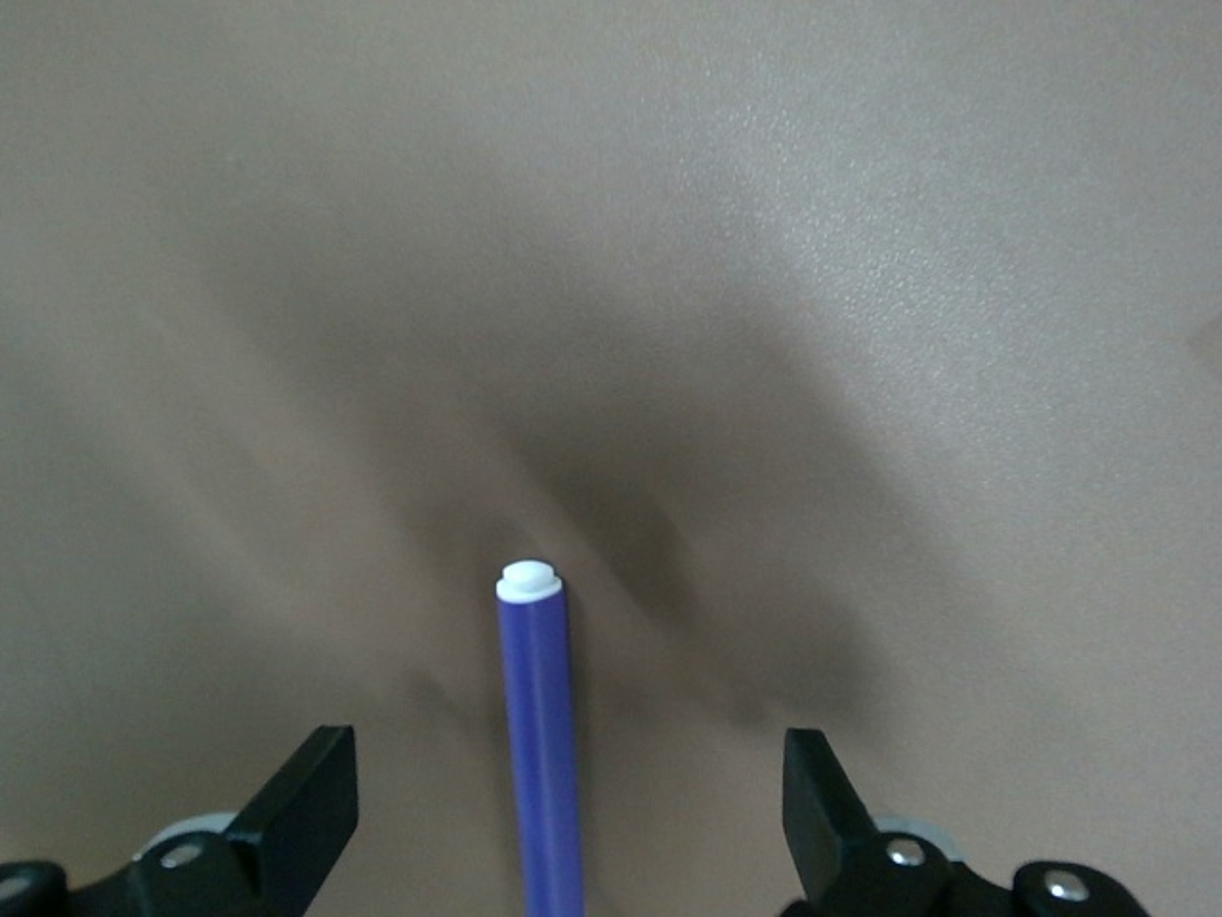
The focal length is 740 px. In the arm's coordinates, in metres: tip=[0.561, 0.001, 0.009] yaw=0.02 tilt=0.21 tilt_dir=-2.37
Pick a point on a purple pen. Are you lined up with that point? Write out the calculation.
Purple pen: at (537, 746)
Spot straight below the gripper: (585, 704)
Error right in the image ≈ -0.011 m
Error up in the image ≈ -0.010 m
Image right, in the arm's axes = (cos(yaw), sin(yaw)) = (cos(0.02), sin(0.02)) = (1.000, 0.020)
Image up, in the arm's axes = (-sin(yaw), cos(yaw)) = (-0.020, 1.000)
Move = error right × image right + error up × image up = -0.011 × (1.000, 0.020) + (-0.010) × (-0.020, 1.000) = (-0.011, -0.010) m
Goal = tip + move = (0.561, 0.001) + (-0.011, -0.010) = (0.550, -0.009) m
Length of the move = √((-0.011)² + (-0.010)²) = 0.015 m
Lined up (within 0.02 m)? 0.015 < 0.02, so yes
